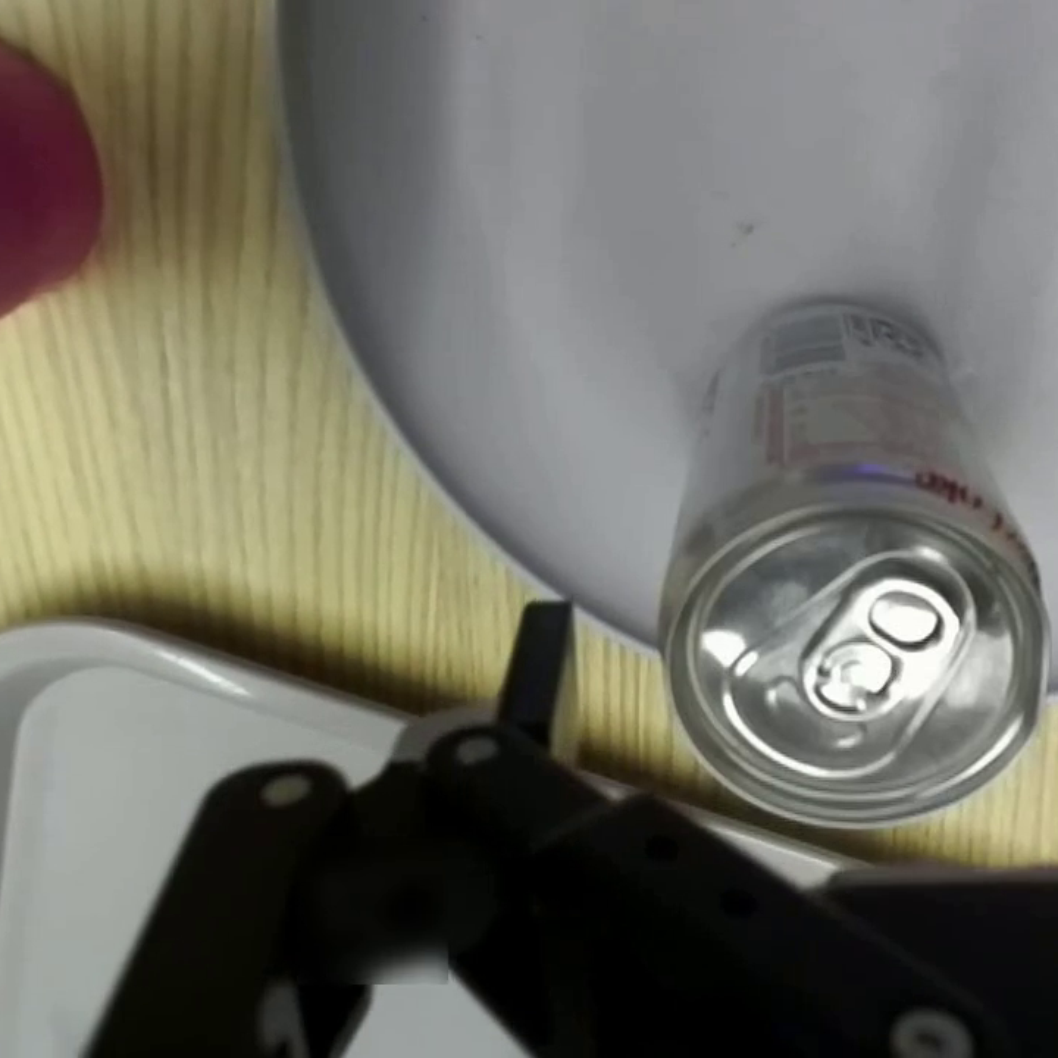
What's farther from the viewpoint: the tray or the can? tray
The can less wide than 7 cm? Yes
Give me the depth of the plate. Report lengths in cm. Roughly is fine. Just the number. 23
